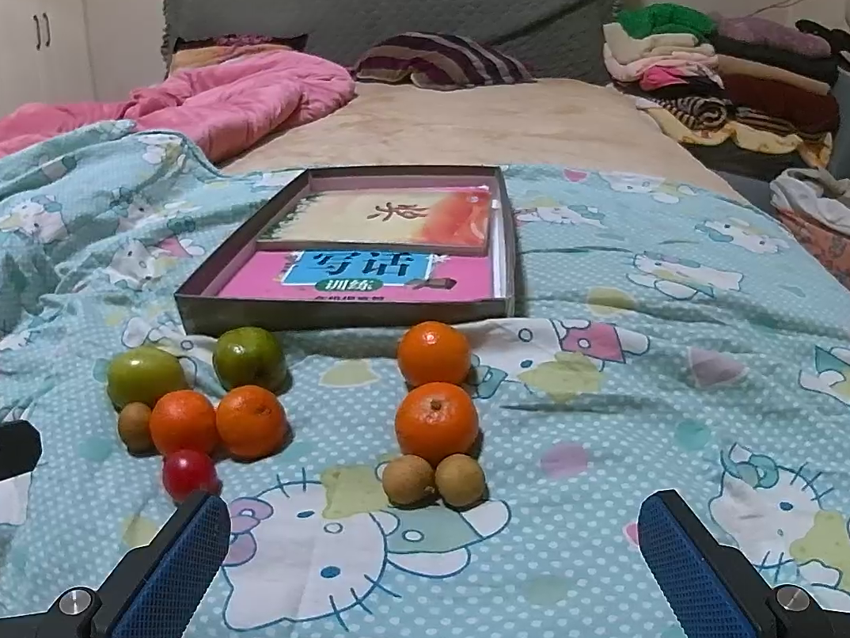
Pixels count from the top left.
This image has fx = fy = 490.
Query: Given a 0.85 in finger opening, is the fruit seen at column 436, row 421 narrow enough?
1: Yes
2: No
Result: 2
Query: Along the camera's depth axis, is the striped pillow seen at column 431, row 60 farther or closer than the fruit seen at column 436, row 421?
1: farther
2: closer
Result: 1
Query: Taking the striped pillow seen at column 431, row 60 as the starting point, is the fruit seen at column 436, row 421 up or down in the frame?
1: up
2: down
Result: 2
